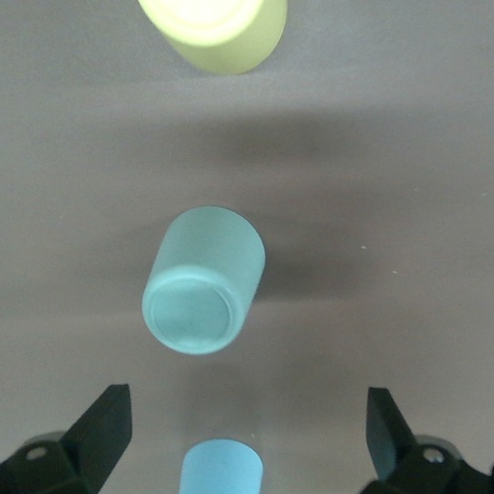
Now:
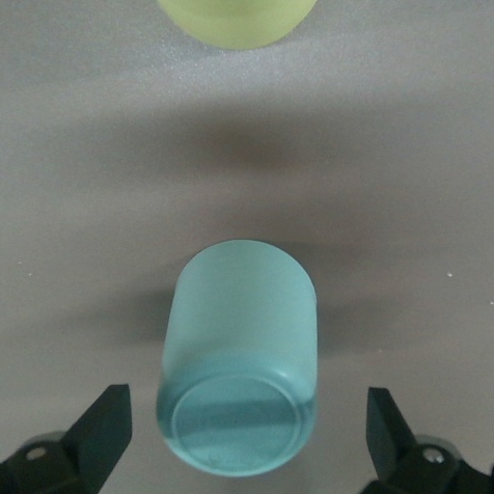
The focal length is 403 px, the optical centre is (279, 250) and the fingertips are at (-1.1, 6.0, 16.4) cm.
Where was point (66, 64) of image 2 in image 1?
[102, 73]
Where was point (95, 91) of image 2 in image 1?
[120, 94]
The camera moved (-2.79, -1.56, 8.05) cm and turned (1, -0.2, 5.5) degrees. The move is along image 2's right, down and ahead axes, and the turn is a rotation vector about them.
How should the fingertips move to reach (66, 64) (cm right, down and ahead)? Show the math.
Same point in image 1: (102, 73)
Lens distortion: small
Without the rotation = (102, 73) rotated by (-1, 0.2, -5.5) degrees = (89, 99)
Disparity in y = 99 − 64 = 35 px
Pixels from centre = 99 − 250 = -151 px
Depth = (focal length × move down − pixels from centre × move ahead) ÷ disparity = (403 × (-1.56) − (-151) × 8.05) ÷ 35 = (-628.68 − (-1215.55)) ÷ 35 = 586.87 ÷ 35 = 16.8 cm
Right of the camera = (x − centre x) × depth ÷ focal length = (66 − 279) × 16.8 ÷ 403 = -8.9 cm
Down from the camera = (y − centre y) × depth ÷ focal length = (64 − 250) × 16.8 ÷ 403 = -7.8 cm
From the fingertips = (right, down, depth) − fingertips = (-8.9, -7.8, 16.8) − (-1.1, 6.0, 16.4) = (-7.8, -13.8, 0.4) cm
Between the fingers? no
